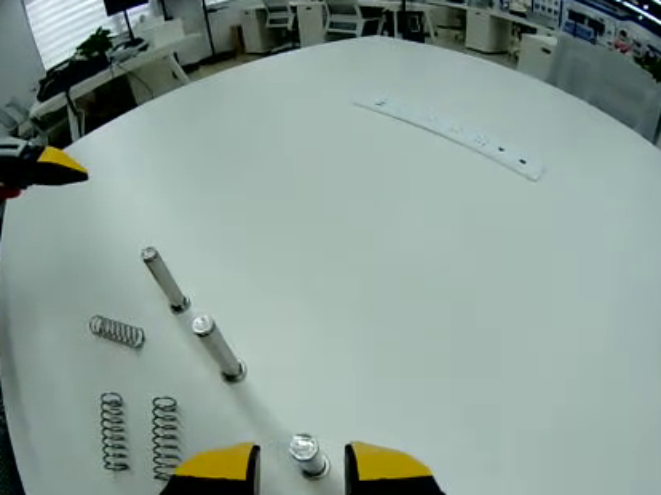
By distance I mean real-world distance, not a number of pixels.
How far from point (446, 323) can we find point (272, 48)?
4.84 m

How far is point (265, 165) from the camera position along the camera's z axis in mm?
375

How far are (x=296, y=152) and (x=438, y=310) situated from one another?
25.7 centimetres

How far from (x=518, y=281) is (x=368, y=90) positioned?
1.458 feet

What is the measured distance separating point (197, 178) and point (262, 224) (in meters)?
0.13

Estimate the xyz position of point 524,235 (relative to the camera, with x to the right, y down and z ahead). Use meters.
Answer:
(0.182, -0.016, 0.280)

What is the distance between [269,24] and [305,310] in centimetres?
462.8

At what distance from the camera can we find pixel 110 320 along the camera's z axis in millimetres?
221

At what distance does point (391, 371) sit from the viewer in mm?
196

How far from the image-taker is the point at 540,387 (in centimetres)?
17.8

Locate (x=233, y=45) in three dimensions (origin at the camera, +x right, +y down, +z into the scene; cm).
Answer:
(-134.0, -305.3, 421.6)

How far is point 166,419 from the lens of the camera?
0.17m

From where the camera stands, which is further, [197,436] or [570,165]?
[570,165]

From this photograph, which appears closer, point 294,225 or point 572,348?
point 572,348

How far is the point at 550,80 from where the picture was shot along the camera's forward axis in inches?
36.96

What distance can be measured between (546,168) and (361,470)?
43.6 centimetres

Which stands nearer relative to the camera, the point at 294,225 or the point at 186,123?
the point at 294,225

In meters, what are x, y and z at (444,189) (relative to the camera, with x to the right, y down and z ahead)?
(0.117, -0.062, 0.330)

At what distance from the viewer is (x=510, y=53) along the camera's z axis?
4357mm

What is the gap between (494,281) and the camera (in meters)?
0.24

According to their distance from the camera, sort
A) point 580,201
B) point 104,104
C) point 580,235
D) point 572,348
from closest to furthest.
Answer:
point 572,348
point 580,235
point 580,201
point 104,104

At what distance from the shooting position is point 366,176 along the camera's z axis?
13.71 inches

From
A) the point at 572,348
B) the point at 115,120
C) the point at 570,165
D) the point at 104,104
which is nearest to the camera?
the point at 572,348
